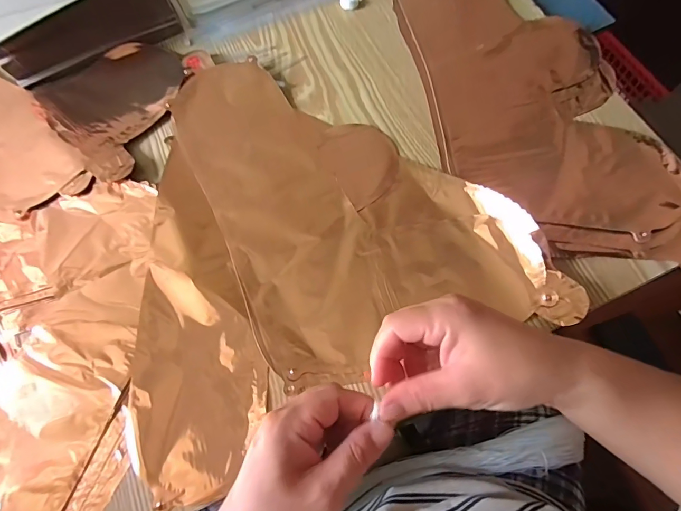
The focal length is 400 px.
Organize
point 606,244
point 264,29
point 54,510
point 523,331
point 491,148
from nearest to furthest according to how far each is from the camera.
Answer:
point 523,331 < point 54,510 < point 606,244 < point 491,148 < point 264,29

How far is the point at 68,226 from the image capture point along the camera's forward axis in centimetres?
41.2

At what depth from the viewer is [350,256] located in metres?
0.379

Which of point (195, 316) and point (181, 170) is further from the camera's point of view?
point (181, 170)

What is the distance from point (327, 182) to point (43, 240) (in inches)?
11.72

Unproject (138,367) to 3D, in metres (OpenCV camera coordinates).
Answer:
(-0.180, 0.100, 0.352)

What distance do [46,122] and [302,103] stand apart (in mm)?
289

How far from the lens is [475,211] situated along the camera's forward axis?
381 millimetres

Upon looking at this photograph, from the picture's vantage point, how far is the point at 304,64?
479mm

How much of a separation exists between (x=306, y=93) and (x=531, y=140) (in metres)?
0.252

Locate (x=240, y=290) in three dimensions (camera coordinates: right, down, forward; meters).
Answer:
(-0.094, 0.033, 0.373)

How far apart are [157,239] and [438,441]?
424 millimetres

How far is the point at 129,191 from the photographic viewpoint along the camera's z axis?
0.411 metres

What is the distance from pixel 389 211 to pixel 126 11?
386 millimetres

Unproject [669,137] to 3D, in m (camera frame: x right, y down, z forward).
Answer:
(0.624, -0.223, 0.752)

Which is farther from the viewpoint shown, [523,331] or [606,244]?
[606,244]

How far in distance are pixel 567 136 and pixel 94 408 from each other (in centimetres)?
52.6

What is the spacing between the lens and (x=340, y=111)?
0.449m

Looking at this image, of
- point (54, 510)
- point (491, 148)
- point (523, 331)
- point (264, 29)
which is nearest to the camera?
point (523, 331)

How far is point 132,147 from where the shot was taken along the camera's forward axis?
44.3 centimetres

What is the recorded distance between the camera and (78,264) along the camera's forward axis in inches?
15.51

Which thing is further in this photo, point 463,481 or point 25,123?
point 25,123

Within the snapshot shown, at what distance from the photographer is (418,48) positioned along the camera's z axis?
478mm
